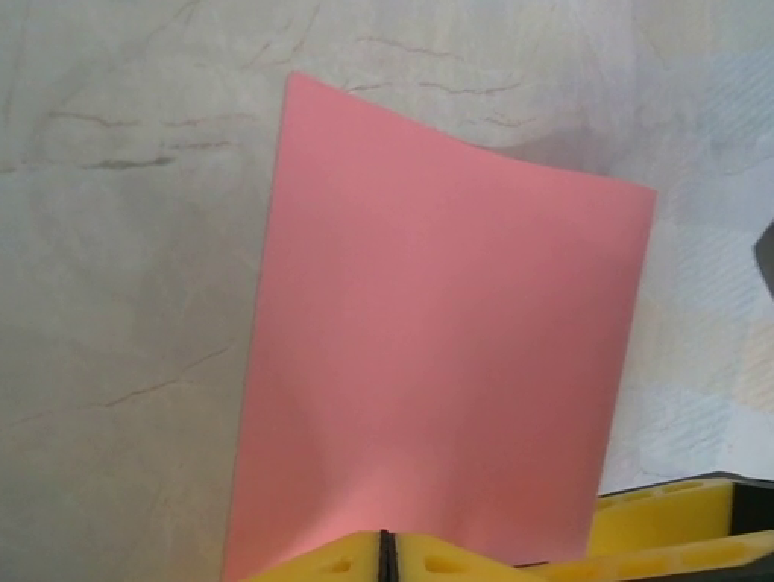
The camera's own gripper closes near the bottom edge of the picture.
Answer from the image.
the pink paper at <449, 283> from gripper fingertips - 5.0 centimetres
